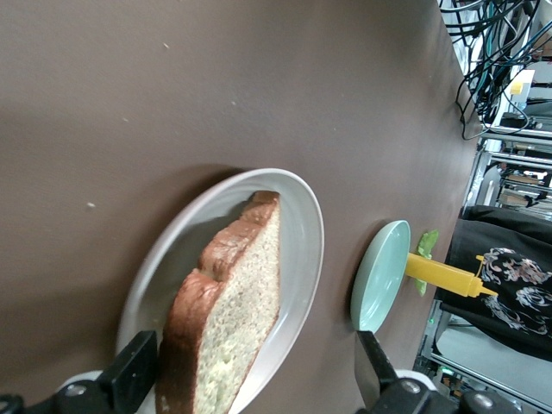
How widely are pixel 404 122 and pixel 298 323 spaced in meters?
0.335

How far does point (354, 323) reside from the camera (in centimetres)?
48.1

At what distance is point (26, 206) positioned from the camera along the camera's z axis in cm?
13.7

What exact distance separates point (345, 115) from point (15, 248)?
290 millimetres

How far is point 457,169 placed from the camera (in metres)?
1.007

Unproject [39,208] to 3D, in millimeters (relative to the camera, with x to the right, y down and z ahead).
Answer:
(-102, -1, 141)

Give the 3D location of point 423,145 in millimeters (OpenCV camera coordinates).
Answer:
(263, -119, 607)

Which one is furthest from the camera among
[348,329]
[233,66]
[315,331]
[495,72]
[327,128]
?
[495,72]

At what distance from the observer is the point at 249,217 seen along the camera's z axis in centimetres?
22.0

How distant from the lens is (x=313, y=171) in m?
0.316

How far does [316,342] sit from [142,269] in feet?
1.069

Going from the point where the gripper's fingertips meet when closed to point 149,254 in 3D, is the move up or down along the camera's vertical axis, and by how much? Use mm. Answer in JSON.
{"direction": "up", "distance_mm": 39}

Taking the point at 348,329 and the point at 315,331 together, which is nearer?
the point at 315,331

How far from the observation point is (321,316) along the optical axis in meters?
0.425

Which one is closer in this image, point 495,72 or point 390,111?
point 390,111

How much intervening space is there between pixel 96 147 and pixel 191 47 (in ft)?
0.244

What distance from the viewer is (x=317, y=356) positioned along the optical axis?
44.9cm

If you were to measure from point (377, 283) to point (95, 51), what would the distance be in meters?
0.529

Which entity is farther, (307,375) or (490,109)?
(490,109)

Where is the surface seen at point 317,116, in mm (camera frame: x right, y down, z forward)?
(35, -84, 297)

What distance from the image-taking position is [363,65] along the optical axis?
0.342 m

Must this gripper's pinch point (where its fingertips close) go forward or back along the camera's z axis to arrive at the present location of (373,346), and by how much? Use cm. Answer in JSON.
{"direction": "back", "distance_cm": 3.4}

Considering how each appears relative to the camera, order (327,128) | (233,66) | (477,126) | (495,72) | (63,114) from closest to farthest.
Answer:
(63,114), (233,66), (327,128), (495,72), (477,126)

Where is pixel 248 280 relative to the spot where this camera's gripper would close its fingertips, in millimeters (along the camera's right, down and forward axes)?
(-7, -23, 24)

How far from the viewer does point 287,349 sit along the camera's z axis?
1.024 feet

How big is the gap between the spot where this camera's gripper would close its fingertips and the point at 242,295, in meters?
0.024

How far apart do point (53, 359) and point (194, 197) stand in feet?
0.360
